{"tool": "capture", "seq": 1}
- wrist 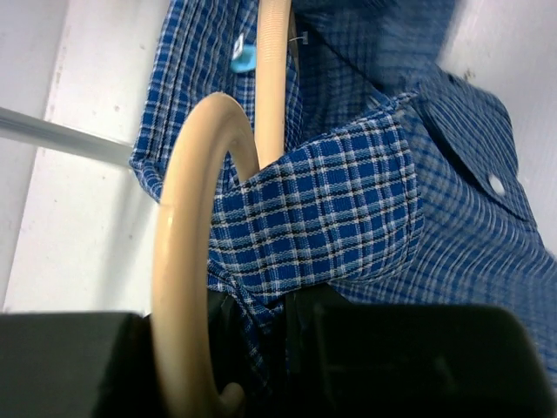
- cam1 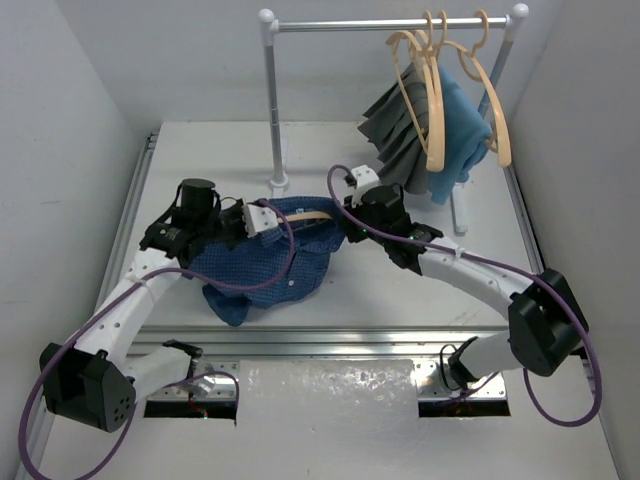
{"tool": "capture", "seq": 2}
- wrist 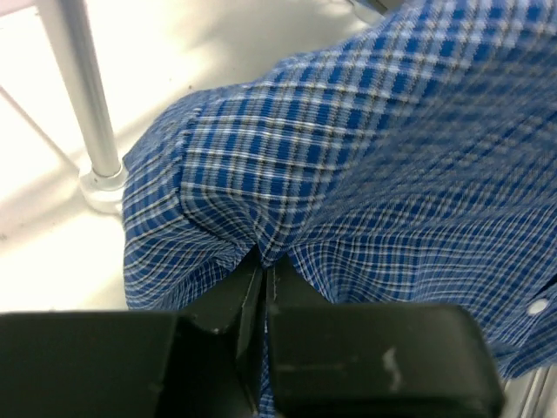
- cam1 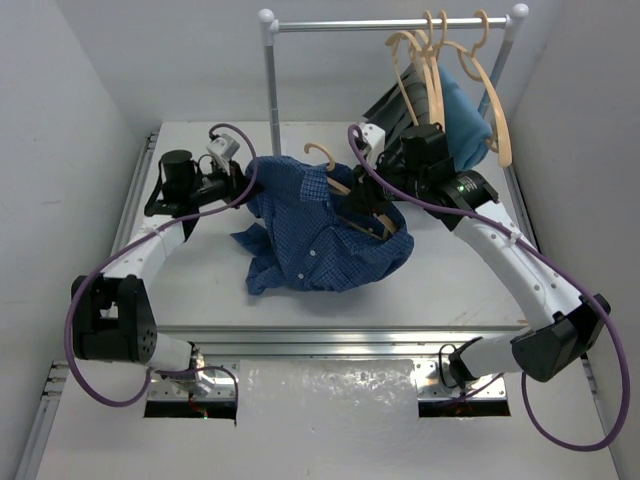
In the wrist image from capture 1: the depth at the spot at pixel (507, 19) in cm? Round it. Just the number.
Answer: 28
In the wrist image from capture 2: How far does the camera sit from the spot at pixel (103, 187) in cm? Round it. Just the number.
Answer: 32
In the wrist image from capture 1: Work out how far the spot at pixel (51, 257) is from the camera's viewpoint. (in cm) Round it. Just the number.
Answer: 52
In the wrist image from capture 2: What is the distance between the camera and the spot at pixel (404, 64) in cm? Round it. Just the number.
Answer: 8
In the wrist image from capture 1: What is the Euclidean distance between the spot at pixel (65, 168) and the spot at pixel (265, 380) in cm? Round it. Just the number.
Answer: 54
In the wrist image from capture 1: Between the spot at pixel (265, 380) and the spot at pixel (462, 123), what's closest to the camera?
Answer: spot at pixel (265, 380)
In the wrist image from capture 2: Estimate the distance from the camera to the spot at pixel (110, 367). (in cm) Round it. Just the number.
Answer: 3
